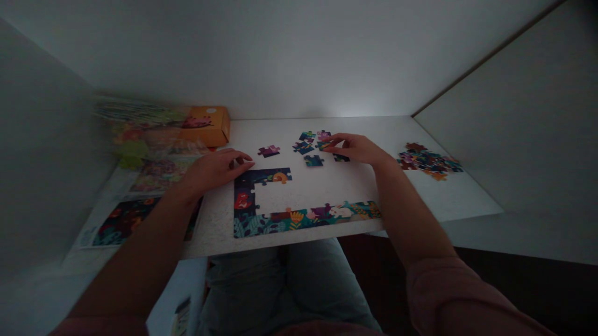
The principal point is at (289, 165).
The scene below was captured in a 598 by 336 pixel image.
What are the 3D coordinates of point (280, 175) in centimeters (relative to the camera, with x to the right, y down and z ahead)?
(-2.3, 3.1, 35.2)

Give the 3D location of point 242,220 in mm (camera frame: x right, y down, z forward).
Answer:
(-95, 145, 291)

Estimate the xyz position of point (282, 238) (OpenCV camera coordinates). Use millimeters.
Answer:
(-13, 183, 276)

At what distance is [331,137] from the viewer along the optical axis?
36.9cm

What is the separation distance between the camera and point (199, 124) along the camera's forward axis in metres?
0.349

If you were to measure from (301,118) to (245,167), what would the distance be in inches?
11.52

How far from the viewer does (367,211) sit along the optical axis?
12.48 inches

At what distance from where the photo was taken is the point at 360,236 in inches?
32.65

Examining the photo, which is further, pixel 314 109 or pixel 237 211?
pixel 314 109

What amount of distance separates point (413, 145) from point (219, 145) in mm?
563

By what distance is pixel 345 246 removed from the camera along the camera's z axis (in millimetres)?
843

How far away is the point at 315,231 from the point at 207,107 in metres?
0.482

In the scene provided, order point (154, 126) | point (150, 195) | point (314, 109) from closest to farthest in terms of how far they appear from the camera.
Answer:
point (150, 195)
point (154, 126)
point (314, 109)

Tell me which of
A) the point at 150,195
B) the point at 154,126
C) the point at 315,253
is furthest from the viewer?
the point at 315,253

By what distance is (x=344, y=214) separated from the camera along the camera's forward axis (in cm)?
31.1

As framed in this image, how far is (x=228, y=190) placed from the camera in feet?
1.059

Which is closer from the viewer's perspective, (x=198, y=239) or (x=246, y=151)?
(x=198, y=239)

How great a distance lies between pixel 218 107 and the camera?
15.41 inches

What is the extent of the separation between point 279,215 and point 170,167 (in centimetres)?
29.8

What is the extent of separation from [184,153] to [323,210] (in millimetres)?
355

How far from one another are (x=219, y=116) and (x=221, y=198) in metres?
0.268

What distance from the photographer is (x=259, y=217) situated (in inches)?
11.65

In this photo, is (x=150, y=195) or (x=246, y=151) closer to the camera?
(x=150, y=195)
